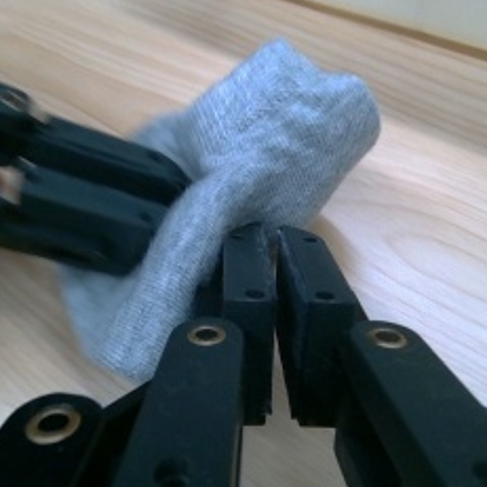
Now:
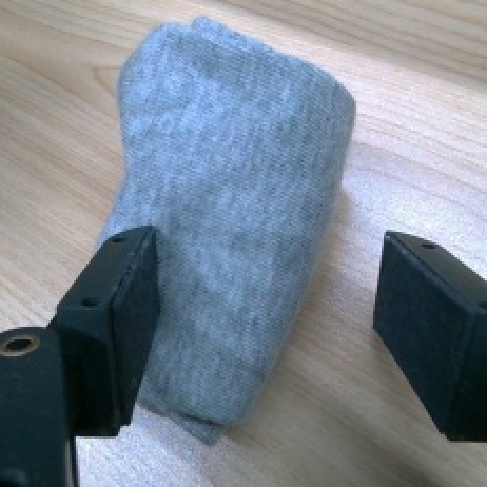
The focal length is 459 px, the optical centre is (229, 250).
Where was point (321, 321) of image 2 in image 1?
hidden
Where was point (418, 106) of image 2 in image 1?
[473, 182]
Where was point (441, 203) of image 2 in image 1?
out of view
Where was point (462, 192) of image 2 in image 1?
out of view
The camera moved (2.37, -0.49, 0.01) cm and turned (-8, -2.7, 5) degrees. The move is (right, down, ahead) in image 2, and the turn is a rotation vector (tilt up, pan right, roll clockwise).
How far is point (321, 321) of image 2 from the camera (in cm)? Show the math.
Same point in image 1: hidden, so can't triangulate
Depth by eye ≈ 11.3 cm
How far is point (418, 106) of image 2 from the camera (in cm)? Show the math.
Same point in image 1: (473, 182)
Lens distortion: small
Corrected for the turn = (473, 182) rotated by (8, 2.7, -5) degrees = (501, 88)
Parallax in x = 501 - 418 = 83 px
Pixels from centre = 501 - 229 = 272 px
Depth = (focal length · move right - pixels from centre · move ahead) / parallax = (459 · 2.37 - 272 · 0.01) / 83 = (1087.83 - 2.72) / 83 = 1085.11 / 83 = 13.1 cm
